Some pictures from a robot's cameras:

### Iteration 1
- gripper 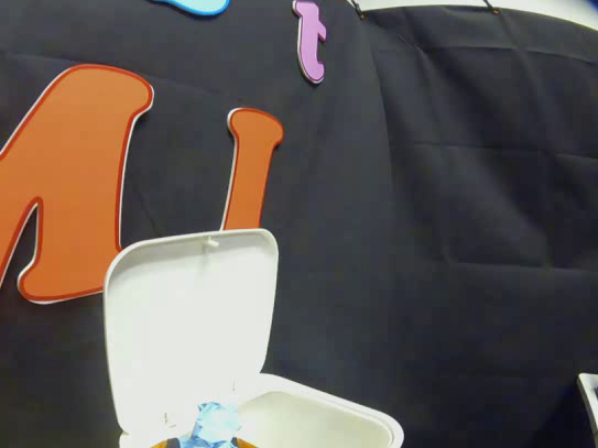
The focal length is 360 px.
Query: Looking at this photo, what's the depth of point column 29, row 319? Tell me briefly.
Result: Maybe 10.8 in.
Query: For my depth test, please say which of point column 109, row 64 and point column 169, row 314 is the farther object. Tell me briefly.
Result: Point column 109, row 64 is the more distant one.
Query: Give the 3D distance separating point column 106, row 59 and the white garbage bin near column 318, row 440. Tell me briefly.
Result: approx 22.3 in
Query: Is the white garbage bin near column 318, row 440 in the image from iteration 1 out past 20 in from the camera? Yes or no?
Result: No

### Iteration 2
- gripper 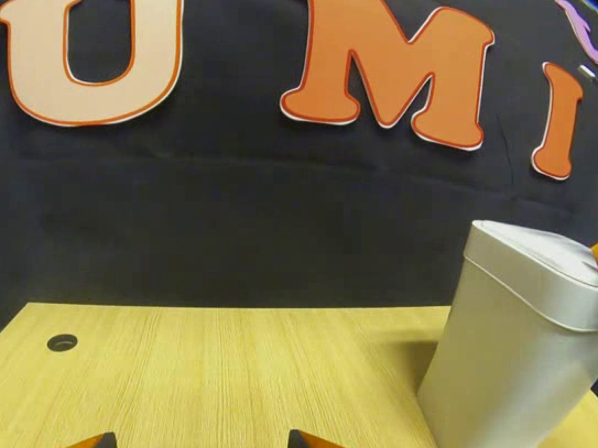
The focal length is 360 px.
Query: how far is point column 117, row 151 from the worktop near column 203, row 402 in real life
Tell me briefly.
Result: Approximately 16.1 in.
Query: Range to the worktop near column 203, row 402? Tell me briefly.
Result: Around 14.7 in.
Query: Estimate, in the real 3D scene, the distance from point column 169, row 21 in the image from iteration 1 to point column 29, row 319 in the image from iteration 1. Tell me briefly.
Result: It comes to 20.1 in.
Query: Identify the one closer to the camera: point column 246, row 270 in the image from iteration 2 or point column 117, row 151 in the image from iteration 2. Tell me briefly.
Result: The closer one is point column 117, row 151 in the image from iteration 2.
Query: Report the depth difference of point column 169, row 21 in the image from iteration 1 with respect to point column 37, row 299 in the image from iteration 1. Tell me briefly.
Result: Depth difference is 5.9 in.
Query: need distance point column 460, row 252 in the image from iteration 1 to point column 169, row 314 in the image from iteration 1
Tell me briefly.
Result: Roughly 39.2 in in a straight line.
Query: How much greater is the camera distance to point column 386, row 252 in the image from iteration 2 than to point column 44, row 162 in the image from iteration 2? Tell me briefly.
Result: 7.4 in more distance.
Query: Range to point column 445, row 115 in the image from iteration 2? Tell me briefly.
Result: Point column 445, row 115 in the image from iteration 2 sits about 20.9 in away.
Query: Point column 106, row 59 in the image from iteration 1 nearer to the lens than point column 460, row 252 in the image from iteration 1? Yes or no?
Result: Yes
